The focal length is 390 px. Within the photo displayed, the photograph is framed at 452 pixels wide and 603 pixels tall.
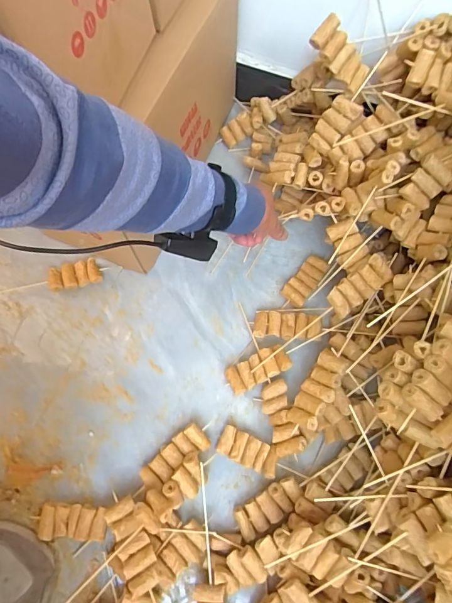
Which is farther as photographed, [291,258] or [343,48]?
[291,258]

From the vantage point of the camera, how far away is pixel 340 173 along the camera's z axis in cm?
52.7

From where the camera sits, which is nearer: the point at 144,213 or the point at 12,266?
the point at 144,213

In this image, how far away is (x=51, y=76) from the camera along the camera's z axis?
210mm

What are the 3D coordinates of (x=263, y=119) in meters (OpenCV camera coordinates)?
(0.064, -0.307, 0.653)

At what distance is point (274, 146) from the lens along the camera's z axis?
2.173ft

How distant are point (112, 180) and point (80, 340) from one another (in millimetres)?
375

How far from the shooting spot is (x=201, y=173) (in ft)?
1.185

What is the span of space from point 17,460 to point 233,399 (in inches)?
11.82

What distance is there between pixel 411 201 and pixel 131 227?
350 mm

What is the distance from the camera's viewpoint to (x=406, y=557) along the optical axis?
38.7cm

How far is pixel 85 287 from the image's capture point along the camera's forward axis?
23.99 inches

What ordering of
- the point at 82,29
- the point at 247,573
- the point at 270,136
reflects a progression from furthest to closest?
the point at 270,136
the point at 247,573
the point at 82,29

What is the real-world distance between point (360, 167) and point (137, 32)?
0.312 metres

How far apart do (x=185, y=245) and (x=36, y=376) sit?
31.3 centimetres

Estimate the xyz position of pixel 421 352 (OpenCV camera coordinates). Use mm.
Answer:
(195, 51, 385)

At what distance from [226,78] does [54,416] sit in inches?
23.41

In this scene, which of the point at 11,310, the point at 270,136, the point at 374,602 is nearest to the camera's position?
the point at 374,602

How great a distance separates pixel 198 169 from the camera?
359mm

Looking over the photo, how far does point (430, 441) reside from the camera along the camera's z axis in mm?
385

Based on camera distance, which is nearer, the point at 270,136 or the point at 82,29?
the point at 82,29

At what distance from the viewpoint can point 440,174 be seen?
467 mm

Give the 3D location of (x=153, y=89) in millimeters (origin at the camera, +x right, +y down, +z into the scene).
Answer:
(-84, -246, 449)
